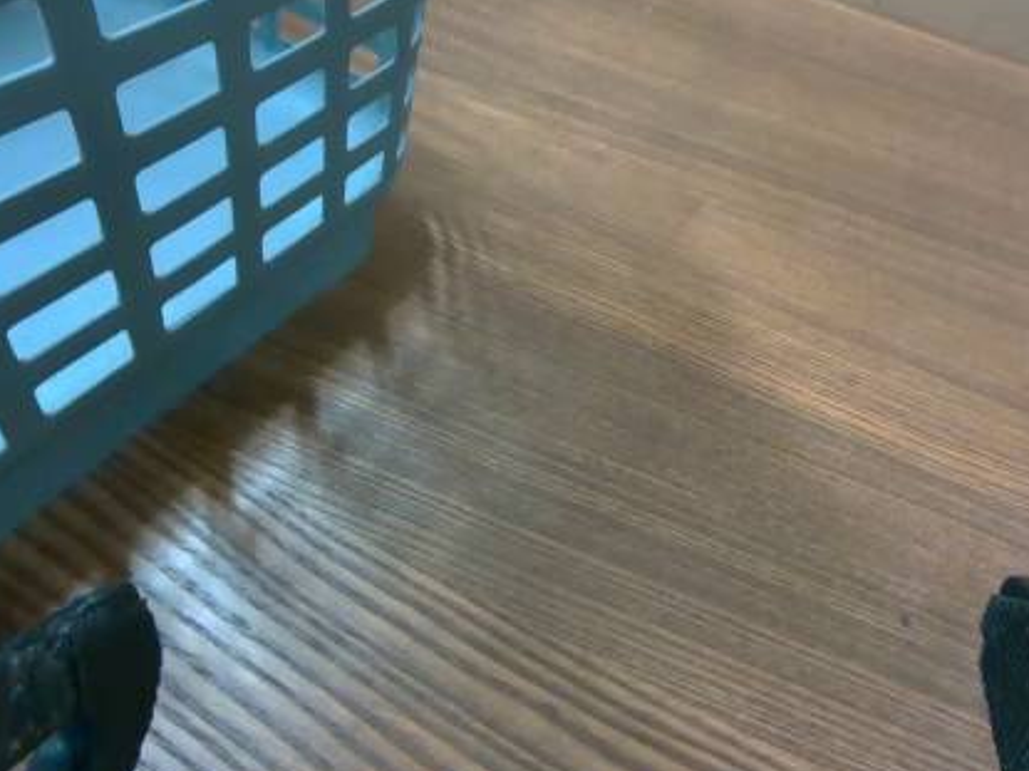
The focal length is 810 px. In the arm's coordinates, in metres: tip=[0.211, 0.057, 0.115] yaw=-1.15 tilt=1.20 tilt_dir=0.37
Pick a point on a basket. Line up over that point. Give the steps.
Basket: at (95, 75)
Where the gripper would land: below the picture
Gap right in the picture: about -0.092 m
Gap up in the picture: about 0.099 m
Picture right, in the arm's axes = (cos(yaw), sin(yaw)) = (cos(-1.15), sin(-1.15)) = (0.408, -0.913)
Picture up, in the arm's axes = (-sin(yaw), cos(yaw)) = (0.913, 0.408)
Move = gap right * picture right + gap up * picture up = -0.092 * (0.408, -0.913) + 0.099 * (0.913, 0.408) = (0.053, 0.124) m
Goal = tip + move = (0.211, 0.057) + (0.053, 0.124) = (0.264, 0.181) m
Distance to move = sqrt(0.053^2 + 0.124^2) = 0.135 m
Lined up to begin with (within 0.02 m)? 0.135 >= 0.02, so no
